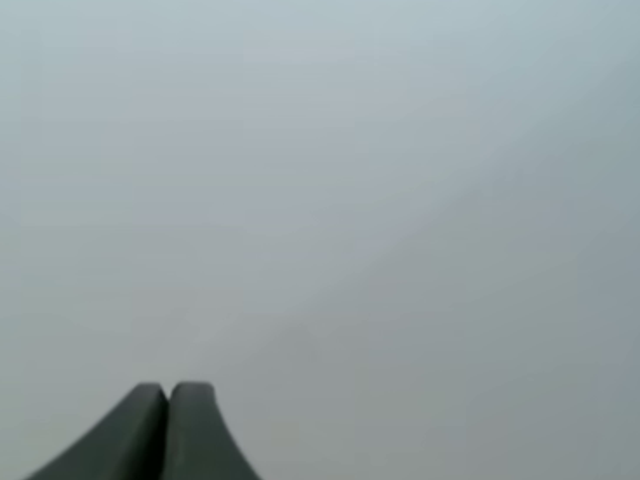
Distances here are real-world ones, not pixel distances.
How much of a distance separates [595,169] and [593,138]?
0.02m

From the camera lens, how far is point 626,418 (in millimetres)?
473

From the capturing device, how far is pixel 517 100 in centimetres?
46.9

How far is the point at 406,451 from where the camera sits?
0.47 meters

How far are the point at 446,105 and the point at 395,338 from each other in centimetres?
16.2

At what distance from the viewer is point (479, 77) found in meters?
0.47

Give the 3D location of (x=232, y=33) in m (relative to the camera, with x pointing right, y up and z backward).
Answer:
(-0.061, 0.143, -0.460)

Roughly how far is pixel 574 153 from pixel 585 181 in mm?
20

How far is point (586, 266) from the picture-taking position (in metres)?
0.47

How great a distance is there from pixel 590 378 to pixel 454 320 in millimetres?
97

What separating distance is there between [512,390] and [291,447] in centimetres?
15.4

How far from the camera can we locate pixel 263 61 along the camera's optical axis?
0.46 m

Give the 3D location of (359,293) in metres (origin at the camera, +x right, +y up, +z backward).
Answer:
(0.026, -0.036, -0.466)

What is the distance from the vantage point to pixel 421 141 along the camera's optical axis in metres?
0.47

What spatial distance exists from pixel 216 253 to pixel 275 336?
7.0 cm

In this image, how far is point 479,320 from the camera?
469 mm

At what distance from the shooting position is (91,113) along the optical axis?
45.8 cm

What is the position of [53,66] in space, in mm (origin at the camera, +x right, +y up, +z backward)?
(-188, 122, -456)
